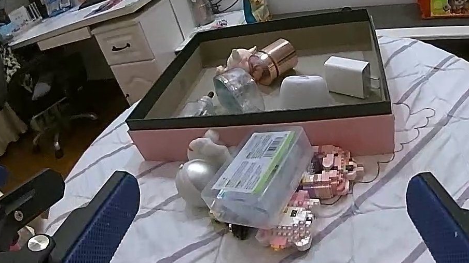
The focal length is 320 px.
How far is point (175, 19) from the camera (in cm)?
146.7
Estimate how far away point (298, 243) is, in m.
0.217
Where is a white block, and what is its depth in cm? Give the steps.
Pixel: (347, 75)
Edge pixels: (344, 95), (349, 58)
Span in pixels = sqrt((349 - 344)^2 + (95 - 58)^2) = 37 px
True span ≈ 4.3 cm
Distance = focal length * true span / span in pixels = 320 * 4.3 / 37 = 37.2 cm
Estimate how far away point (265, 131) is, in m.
0.293
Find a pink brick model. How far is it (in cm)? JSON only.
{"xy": [329, 170], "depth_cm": 26.2}
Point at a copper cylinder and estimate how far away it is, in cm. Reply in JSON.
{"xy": [275, 61], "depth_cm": 41.6}
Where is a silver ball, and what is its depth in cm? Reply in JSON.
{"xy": [194, 178], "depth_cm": 26.8}
